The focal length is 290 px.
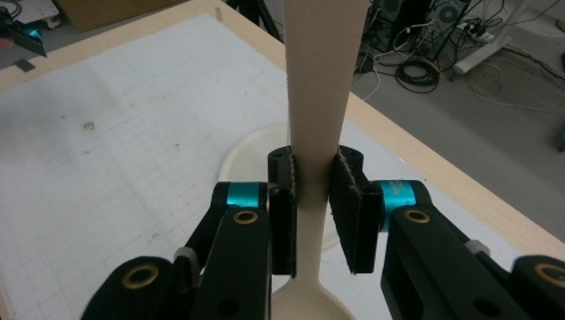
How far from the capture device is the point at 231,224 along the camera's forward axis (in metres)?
0.067

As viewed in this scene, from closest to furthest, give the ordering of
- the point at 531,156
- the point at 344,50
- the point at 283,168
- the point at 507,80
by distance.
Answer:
the point at 344,50
the point at 283,168
the point at 531,156
the point at 507,80

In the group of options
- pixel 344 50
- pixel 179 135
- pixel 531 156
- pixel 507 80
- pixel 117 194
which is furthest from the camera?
pixel 507 80

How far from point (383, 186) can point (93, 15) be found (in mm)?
2039

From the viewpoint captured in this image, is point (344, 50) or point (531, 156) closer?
point (344, 50)

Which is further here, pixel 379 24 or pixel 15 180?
pixel 379 24

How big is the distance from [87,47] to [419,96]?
4.526 ft

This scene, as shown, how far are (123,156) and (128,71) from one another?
8.02 inches

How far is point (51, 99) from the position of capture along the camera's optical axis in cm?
50.1

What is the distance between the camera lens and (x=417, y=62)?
1.545 m

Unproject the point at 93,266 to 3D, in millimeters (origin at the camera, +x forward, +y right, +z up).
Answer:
(346, -226, -128)

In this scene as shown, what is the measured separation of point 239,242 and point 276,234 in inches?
0.75

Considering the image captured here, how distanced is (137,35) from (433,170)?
0.646m

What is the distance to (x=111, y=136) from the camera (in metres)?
0.457

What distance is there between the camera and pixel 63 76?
1.754ft

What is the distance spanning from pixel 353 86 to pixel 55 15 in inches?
66.42

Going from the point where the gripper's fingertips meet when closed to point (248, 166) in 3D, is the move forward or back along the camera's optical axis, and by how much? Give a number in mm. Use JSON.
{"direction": "forward", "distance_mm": 302}

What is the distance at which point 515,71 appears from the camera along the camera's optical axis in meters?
1.564

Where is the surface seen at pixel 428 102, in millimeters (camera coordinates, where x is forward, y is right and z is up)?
(1422, 721, 284)

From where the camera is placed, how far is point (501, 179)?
3.875ft

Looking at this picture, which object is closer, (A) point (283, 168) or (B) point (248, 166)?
(A) point (283, 168)

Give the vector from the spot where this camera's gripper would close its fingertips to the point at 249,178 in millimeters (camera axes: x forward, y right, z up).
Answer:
(290, -53, -19)

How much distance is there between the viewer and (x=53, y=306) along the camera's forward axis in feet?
1.053

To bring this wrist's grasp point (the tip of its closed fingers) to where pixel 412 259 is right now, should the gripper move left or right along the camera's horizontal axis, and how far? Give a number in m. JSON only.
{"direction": "right", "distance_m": 0.018}

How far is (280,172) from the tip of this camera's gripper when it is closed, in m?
0.028

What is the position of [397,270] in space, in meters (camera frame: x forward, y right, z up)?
(0.068, 0.027, -0.026)

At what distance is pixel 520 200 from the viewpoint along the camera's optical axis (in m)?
1.129
